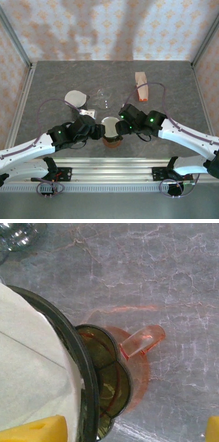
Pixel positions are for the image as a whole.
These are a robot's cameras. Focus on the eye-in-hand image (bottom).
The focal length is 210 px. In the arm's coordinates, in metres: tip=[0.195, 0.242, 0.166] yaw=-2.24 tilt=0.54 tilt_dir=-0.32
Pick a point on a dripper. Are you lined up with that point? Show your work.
Dripper: pixel (102, 375)
Going straight down, the gripper lands at: (163, 384)
Error right in the picture ≈ -0.038 m
Error up in the picture ≈ 0.017 m
Picture right, in the arm's axes = (cos(yaw), sin(yaw)) = (cos(-2.24), sin(-2.24)) = (-0.620, -0.784)
Picture up, in the arm's axes = (-sin(yaw), cos(yaw)) = (0.784, -0.620)
Move = error right * picture right + error up * picture up = -0.038 * (-0.620, -0.784) + 0.017 * (0.784, -0.620) = (0.037, 0.019) m
New position = tip + move = (0.195, 0.242) + (0.037, 0.019) = (0.232, 0.261) m
Distance to move = sqrt(0.037^2 + 0.019^2) = 0.042 m
Lined up (within 0.02 m)? 0.042 >= 0.02, so no
